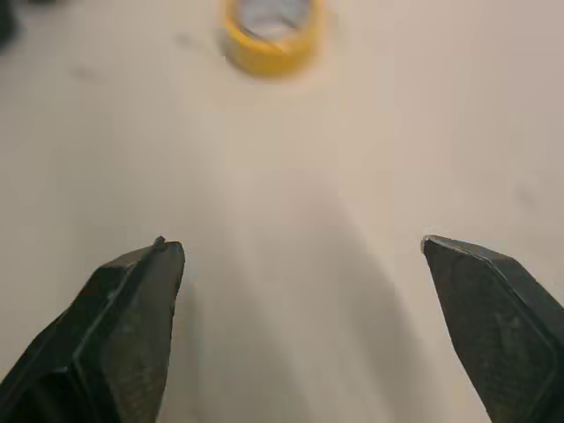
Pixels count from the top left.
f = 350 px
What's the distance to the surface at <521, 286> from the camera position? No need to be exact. Roughly 0.06 m
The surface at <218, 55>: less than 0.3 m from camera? Yes
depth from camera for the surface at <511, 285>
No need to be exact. Roughly 0.06 m
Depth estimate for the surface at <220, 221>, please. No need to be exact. Roughly 0.13 m
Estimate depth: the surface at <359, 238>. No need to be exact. Roughly 0.13 m
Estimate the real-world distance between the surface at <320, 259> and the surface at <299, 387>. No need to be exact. Roughly 0.04 m
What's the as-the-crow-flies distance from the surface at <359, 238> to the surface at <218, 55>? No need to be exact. Roughly 0.12 m
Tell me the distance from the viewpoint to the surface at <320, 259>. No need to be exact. Roughly 0.13 m
